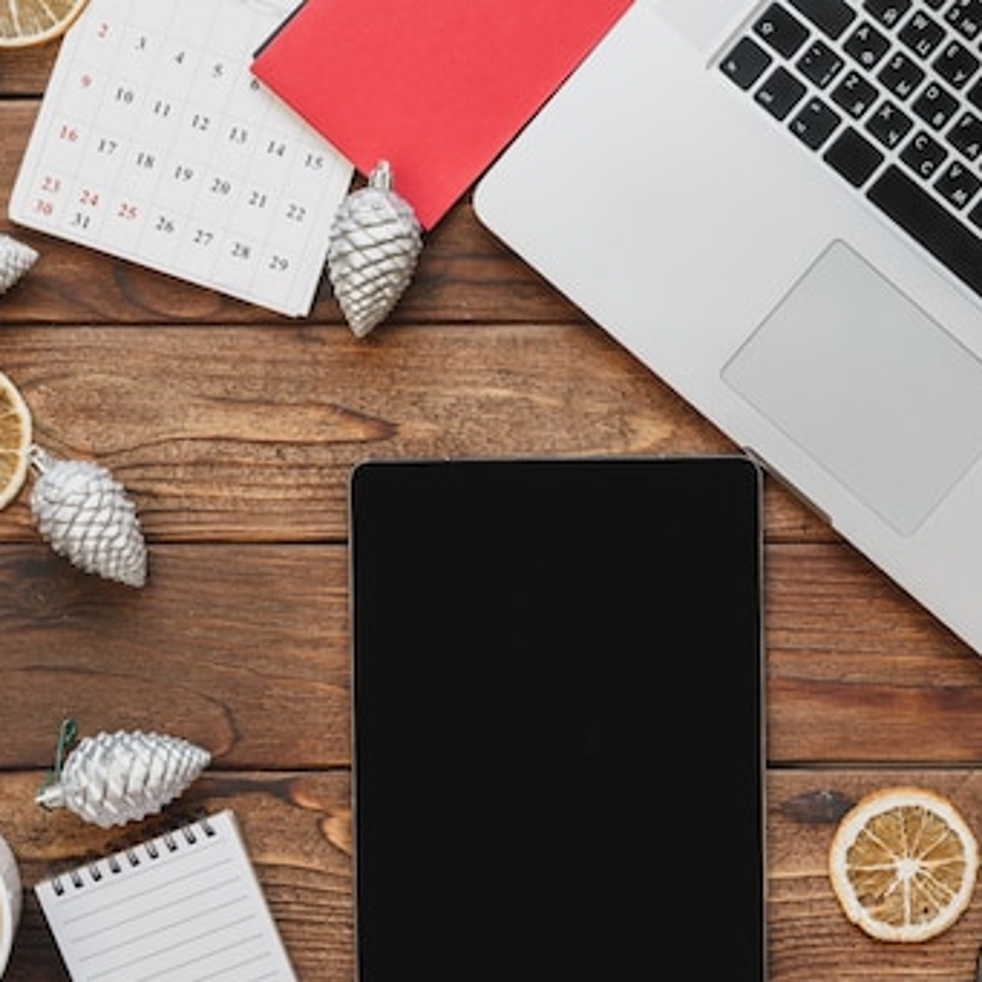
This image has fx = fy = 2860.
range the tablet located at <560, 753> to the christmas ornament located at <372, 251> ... 0.7 feet
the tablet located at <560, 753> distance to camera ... 4.0 feet
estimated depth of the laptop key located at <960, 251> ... 3.9 feet
